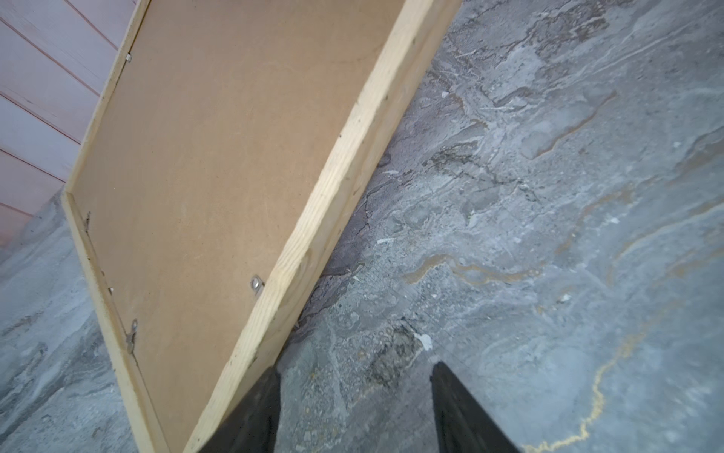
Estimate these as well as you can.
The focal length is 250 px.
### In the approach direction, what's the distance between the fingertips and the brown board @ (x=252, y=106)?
121 mm

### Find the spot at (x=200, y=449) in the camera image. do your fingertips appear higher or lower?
higher

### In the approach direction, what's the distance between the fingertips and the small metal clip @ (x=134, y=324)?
98 mm

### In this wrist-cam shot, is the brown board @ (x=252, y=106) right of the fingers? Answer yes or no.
no

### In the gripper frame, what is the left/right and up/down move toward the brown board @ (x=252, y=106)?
left 63 mm, up 83 mm

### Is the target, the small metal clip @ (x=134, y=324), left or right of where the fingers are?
left

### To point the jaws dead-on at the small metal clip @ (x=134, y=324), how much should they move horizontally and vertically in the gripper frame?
left 181 mm, down 70 mm

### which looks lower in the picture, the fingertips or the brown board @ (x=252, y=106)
the fingertips

